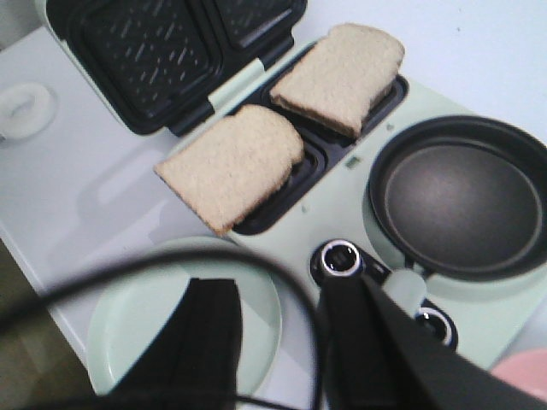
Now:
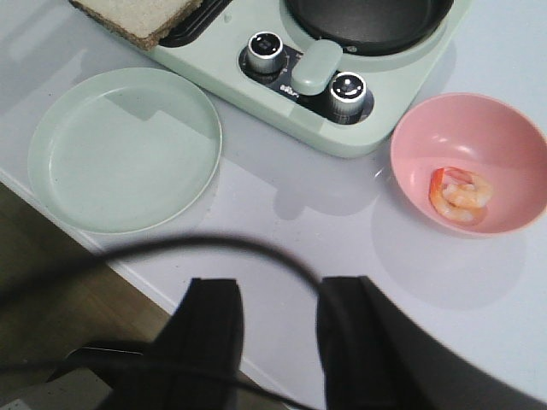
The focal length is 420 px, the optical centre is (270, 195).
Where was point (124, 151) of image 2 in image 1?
hidden
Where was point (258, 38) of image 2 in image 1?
[333, 249]
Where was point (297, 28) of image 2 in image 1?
[379, 233]
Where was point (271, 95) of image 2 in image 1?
hidden
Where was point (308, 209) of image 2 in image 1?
out of view
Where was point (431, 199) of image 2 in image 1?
out of view
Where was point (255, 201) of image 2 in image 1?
out of view
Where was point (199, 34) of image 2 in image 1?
[274, 222]
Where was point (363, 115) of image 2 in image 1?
hidden
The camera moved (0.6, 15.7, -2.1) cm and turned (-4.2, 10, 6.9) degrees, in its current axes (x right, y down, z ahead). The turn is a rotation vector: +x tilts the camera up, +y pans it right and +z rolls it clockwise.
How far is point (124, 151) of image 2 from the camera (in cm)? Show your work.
In image 1: hidden, so can't triangulate
Estimated depth: about 42.4 cm
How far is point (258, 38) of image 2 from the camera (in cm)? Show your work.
In image 1: (333, 249)
Lens distortion: small
Without the rotation = (333, 249) rotated by (4.2, -10, -6.9) degrees = (263, 214)
Disparity in y = 214 - 38 = 176 px
Pixels from centre = 214 - 195 = 19 px
Depth = (focal length * move down - pixels from centre * move ahead) / disparity = (420 * 15.7 - 19 * (-2.1)) / 176 = (6594 - (-39.9)) / 176 = 6633.9 / 176 = 37.7 cm
